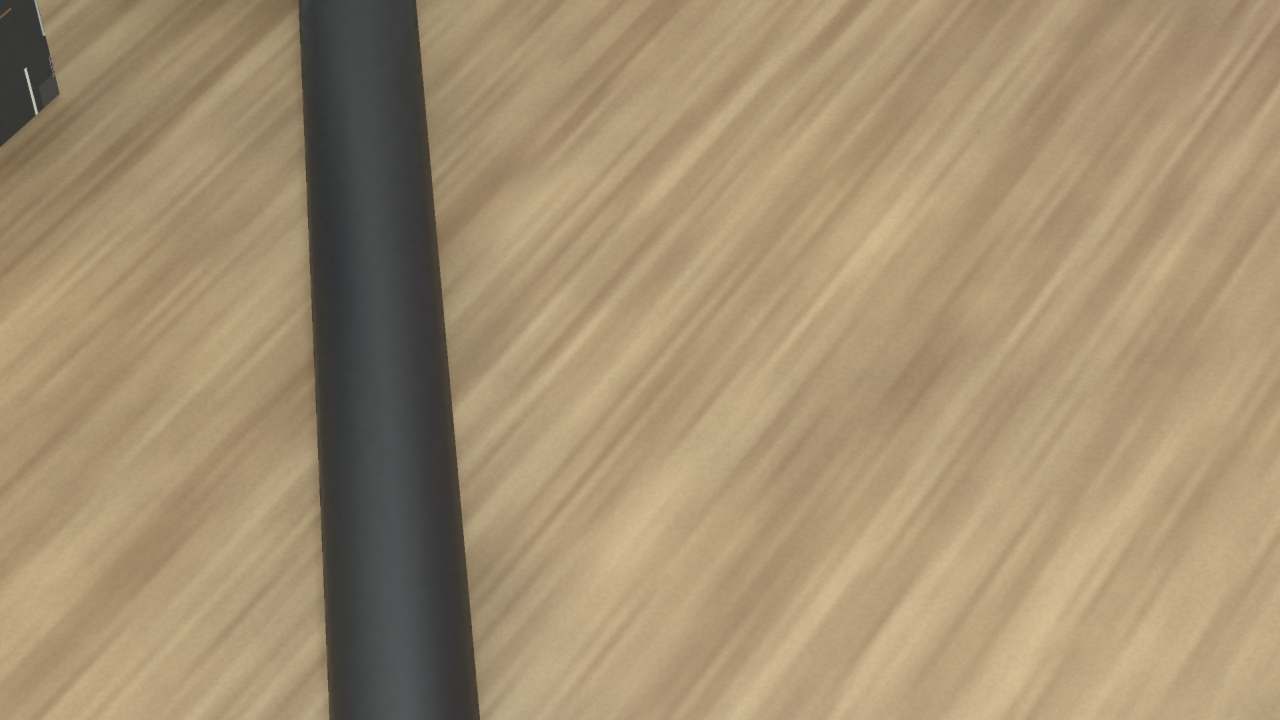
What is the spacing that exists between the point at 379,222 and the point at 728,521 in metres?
0.089

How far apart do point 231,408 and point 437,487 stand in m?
0.063

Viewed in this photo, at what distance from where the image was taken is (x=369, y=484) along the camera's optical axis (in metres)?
0.482

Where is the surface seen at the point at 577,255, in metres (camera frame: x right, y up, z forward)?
(-0.013, 0.021, 0.555)

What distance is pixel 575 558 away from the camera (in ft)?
1.646

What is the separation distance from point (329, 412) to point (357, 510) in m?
0.027

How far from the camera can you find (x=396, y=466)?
484mm

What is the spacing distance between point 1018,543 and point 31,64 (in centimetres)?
23.2

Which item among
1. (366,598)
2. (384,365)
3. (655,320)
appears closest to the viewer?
(366,598)

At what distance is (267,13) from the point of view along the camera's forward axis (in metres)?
0.610

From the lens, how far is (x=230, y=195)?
571mm

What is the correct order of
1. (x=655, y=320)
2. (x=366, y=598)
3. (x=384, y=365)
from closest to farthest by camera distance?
(x=366, y=598) < (x=384, y=365) < (x=655, y=320)

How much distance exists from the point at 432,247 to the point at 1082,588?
0.140 metres

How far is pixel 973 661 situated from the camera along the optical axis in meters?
0.483

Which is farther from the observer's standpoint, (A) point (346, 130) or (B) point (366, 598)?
(A) point (346, 130)

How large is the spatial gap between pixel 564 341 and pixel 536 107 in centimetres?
6.9

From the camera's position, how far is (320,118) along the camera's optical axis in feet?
1.812

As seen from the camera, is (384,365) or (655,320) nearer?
(384,365)

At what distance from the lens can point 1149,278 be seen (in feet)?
1.789

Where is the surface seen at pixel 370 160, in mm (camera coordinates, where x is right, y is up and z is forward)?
(-52, 39, 539)

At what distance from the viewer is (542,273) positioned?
55.2 centimetres

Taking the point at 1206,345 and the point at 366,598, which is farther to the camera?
the point at 1206,345

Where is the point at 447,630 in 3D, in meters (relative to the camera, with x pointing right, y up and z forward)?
(-0.032, -0.045, 0.463)
